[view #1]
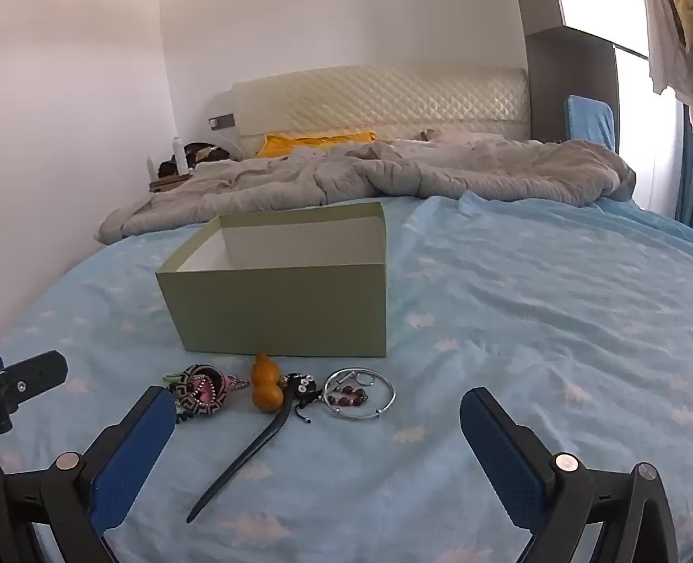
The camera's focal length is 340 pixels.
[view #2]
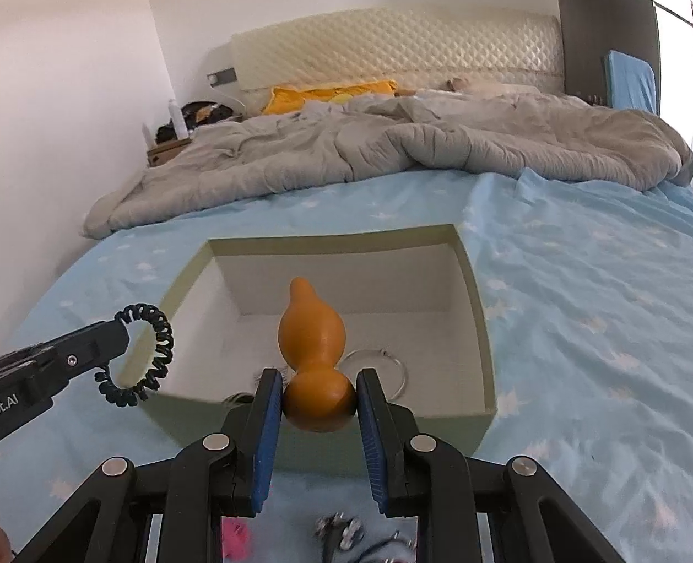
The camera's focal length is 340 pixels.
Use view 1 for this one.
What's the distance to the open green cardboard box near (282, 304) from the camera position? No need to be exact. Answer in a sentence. The camera's distance to the open green cardboard box near (282, 304) comes out to 31 cm.
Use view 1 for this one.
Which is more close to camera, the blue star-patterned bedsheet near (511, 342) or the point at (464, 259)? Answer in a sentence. In the depth comparison of the blue star-patterned bedsheet near (511, 342) and the point at (464, 259), the closer one is the blue star-patterned bedsheet near (511, 342).
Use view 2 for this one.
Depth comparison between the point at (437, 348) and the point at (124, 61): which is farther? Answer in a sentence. Of the point at (437, 348) and the point at (124, 61), the more distant from the viewpoint is the point at (124, 61).
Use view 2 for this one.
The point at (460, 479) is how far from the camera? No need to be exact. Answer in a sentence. The camera's distance to the point at (460, 479) comes out to 6 cm.
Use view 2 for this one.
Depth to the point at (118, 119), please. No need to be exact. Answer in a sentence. The point at (118, 119) appears at a camera distance of 118 cm.
